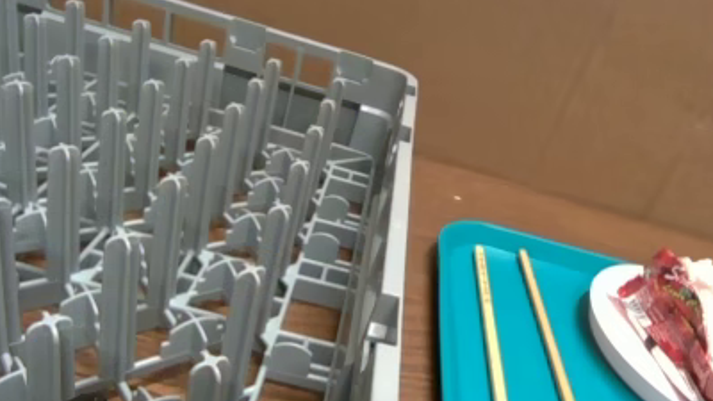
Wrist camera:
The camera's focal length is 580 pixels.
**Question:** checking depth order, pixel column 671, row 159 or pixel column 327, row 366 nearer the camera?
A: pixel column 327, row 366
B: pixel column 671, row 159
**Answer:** A: pixel column 327, row 366

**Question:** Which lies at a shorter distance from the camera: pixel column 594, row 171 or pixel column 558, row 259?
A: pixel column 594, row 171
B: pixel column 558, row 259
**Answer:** B: pixel column 558, row 259

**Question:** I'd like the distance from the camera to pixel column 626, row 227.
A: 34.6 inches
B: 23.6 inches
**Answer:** B: 23.6 inches

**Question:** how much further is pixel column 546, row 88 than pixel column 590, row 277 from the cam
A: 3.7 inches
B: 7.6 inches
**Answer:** A: 3.7 inches

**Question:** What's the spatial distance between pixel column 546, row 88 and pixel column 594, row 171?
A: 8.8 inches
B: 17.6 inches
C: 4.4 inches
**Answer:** C: 4.4 inches

